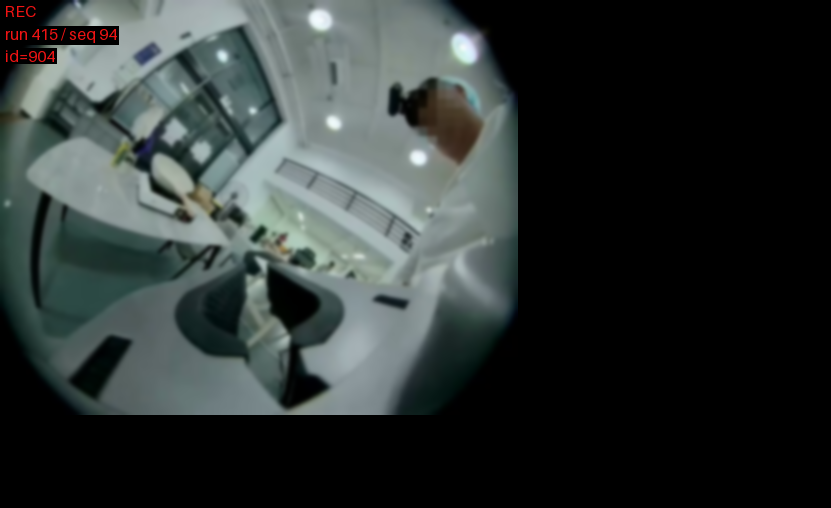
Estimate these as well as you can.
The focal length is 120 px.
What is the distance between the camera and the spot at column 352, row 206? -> 3.29 m
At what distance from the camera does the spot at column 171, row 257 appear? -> 1.20 m
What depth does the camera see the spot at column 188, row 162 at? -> 2.80 m
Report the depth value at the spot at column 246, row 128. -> 3.50 m
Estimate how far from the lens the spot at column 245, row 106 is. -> 3.05 m
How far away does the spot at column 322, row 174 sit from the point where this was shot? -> 4.06 m
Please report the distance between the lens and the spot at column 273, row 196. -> 5.84 m
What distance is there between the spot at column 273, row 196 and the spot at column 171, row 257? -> 5.09 m
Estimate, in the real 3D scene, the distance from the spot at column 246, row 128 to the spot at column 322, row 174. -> 3.00 m
